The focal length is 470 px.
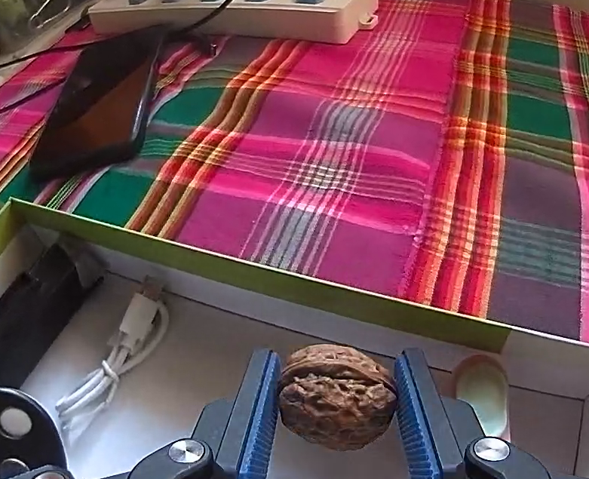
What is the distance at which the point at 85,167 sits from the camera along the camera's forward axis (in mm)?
239

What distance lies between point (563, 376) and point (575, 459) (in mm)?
29

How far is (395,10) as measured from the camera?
318 millimetres

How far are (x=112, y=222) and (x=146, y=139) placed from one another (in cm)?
6.0

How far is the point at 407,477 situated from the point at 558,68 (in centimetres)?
26.0

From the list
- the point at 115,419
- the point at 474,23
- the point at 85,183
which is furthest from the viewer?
the point at 474,23

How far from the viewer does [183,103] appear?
0.868 ft

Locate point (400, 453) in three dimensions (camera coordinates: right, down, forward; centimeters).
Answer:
(3.1, 6.4, 12.6)

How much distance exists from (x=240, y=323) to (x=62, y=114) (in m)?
0.20

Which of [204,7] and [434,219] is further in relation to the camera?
[204,7]

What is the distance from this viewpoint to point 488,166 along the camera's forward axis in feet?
0.65

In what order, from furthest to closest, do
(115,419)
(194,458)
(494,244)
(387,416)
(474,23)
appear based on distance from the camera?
1. (474,23)
2. (494,244)
3. (115,419)
4. (387,416)
5. (194,458)

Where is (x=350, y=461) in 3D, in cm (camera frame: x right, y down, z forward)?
(1.6, 6.7, 12.7)

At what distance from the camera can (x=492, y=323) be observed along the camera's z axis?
0.366 ft

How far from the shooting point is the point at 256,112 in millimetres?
244

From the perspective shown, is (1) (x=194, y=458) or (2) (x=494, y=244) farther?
(2) (x=494, y=244)

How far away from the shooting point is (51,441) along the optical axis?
0.382 ft

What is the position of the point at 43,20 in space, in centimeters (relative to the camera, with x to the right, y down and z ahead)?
(-29.0, -24.6, 43.0)

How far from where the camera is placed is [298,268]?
0.18 m

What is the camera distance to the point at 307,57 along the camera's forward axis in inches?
10.98

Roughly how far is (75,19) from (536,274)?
0.51 metres

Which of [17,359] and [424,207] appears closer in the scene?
[17,359]

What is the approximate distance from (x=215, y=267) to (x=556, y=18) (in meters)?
0.33
